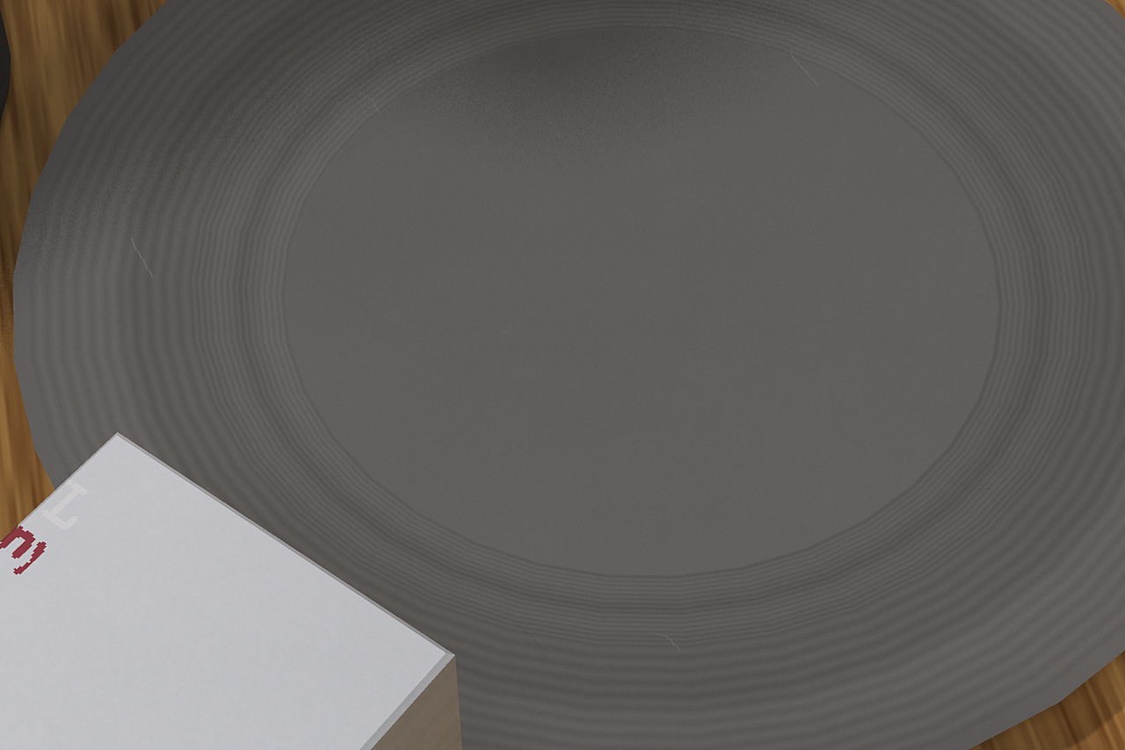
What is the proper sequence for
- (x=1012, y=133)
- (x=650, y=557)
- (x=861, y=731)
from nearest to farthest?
(x=861, y=731), (x=650, y=557), (x=1012, y=133)

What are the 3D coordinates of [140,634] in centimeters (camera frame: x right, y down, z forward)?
(-5.3, 3.3, 28.4)

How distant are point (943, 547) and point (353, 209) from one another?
0.493 feet

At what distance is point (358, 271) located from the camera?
1.579 ft

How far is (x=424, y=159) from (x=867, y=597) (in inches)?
5.81

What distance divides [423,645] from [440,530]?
15.7 cm

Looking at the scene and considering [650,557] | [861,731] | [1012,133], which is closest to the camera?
[861,731]

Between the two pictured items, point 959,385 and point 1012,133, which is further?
point 1012,133

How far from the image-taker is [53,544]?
0.292m

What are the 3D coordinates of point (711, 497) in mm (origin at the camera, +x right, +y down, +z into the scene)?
(30, 24, 445)

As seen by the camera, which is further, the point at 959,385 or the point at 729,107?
the point at 729,107

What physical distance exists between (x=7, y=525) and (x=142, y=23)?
5.66 inches

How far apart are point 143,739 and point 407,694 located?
0.033 meters

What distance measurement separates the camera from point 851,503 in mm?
444

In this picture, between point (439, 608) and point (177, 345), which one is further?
point (177, 345)

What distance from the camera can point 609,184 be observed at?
497mm

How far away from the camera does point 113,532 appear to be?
0.293 metres

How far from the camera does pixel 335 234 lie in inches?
19.20

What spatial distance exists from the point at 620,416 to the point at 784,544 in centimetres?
4.4

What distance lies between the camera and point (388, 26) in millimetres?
520

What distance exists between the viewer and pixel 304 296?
0.477 metres

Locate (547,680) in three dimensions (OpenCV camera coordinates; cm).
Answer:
(-0.3, 5.6, 41.2)

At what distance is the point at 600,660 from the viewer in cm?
41.5
